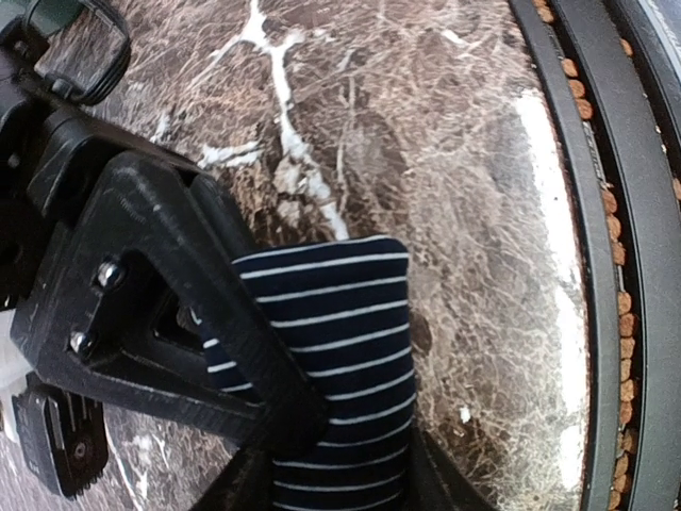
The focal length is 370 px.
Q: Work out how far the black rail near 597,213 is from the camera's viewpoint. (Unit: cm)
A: about 9.3 cm
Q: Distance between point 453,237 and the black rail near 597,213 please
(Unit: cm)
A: about 4.9 cm
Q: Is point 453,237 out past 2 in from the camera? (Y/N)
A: Y
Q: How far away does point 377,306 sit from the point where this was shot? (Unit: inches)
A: about 3.5 in
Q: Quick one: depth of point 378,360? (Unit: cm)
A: about 8.5 cm
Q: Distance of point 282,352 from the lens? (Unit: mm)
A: about 81 mm
